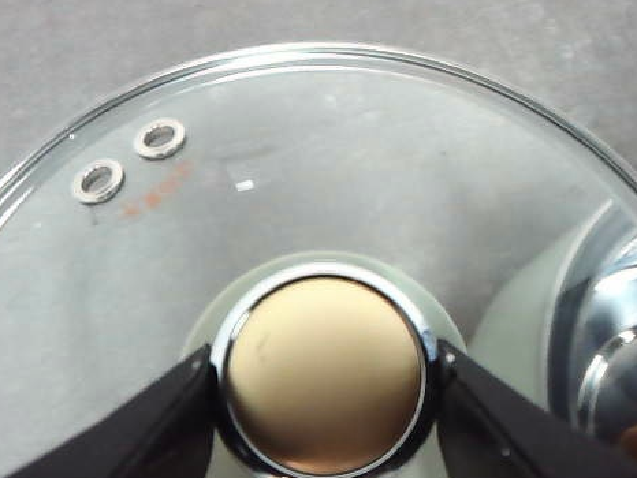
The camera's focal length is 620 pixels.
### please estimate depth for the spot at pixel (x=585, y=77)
45.0 cm

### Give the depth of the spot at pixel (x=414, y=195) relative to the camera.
41.4 cm

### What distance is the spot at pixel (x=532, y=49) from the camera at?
46.3 cm

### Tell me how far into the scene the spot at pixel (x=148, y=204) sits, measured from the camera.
40.4 cm

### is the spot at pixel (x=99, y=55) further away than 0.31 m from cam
Yes

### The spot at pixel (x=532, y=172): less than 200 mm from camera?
No

